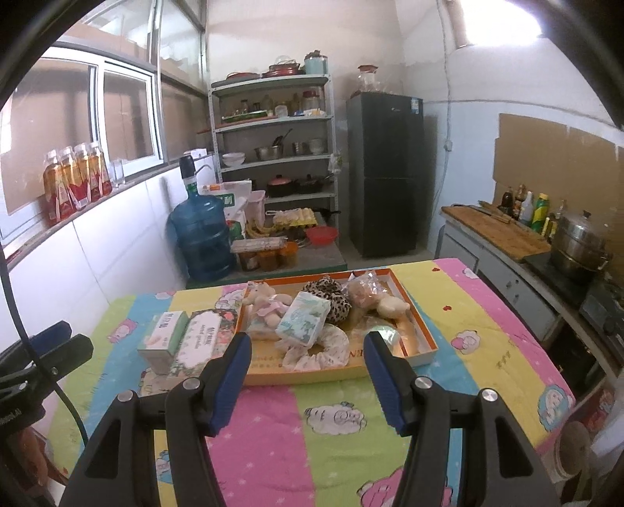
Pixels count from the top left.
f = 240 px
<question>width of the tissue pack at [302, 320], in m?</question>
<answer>Just about 0.056 m.</answer>
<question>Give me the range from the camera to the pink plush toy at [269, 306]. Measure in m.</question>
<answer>Depth: 0.360 m.</answer>
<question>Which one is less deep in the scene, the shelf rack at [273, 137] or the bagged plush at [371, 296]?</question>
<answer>The bagged plush.</answer>
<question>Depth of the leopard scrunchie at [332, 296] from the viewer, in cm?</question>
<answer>Looks like 37.1 cm.</answer>
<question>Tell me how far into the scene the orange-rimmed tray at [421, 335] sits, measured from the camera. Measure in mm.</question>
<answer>Somewhere near 341 mm.</answer>
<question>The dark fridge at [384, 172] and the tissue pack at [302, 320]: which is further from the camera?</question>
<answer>The dark fridge is the more distant one.</answer>
